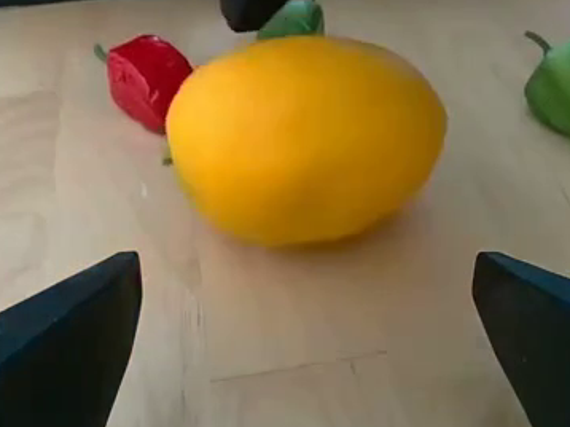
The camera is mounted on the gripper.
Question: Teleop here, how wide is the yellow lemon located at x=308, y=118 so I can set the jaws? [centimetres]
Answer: 6.8

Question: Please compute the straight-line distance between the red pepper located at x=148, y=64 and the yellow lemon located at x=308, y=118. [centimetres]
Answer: 7.9

